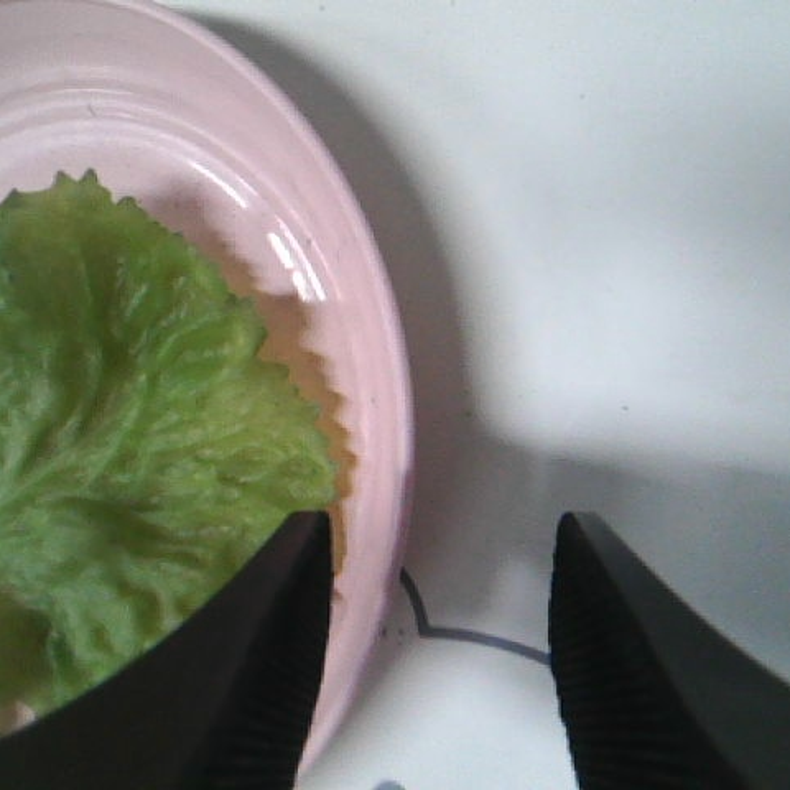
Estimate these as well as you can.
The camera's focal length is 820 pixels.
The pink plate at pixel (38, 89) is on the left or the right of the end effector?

Left

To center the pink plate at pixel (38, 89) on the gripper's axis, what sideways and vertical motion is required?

10.3 cm to the left, 6.3 cm up

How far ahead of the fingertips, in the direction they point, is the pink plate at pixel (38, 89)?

12.2 cm

